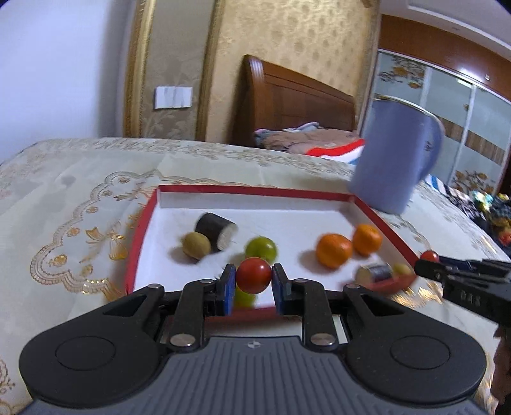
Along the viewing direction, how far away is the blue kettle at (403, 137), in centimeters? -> About 38.7 centimeters.
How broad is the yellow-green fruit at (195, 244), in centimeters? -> About 3.2 centimeters.
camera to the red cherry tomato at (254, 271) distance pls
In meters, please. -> About 0.137 meters.
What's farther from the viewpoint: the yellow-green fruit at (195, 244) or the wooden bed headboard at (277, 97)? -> The wooden bed headboard.
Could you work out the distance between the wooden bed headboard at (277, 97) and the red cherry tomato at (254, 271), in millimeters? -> About 1382 millimeters.
